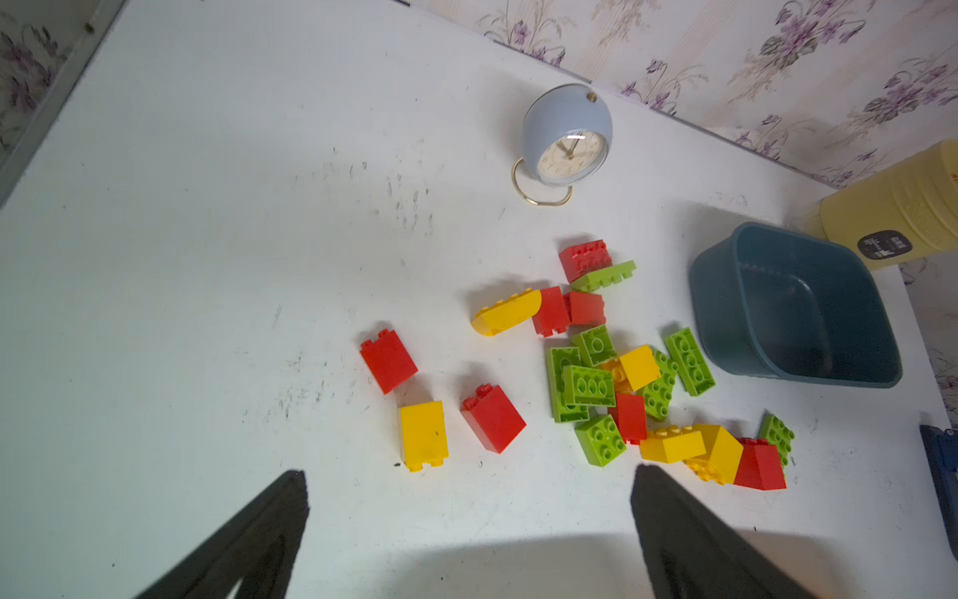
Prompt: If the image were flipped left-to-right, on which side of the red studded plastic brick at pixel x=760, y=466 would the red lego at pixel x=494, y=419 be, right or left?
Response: right

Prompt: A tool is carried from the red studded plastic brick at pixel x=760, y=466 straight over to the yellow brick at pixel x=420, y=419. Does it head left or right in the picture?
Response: left

